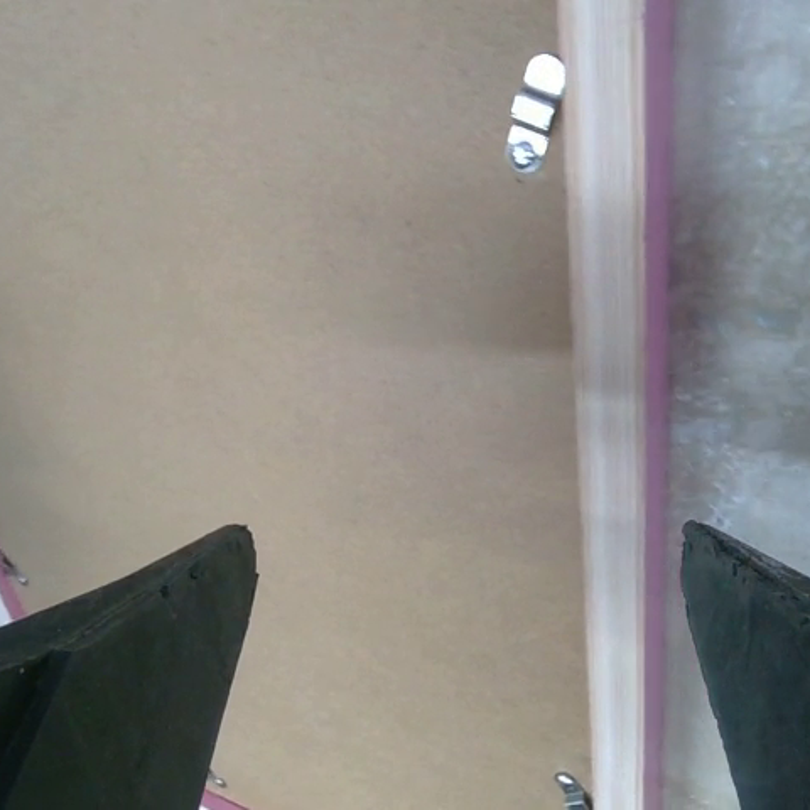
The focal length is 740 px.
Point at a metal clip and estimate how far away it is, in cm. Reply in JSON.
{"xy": [542, 85], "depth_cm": 15.6}
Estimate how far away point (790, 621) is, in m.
0.10
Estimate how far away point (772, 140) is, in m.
0.14
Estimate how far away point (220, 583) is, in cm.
12.8
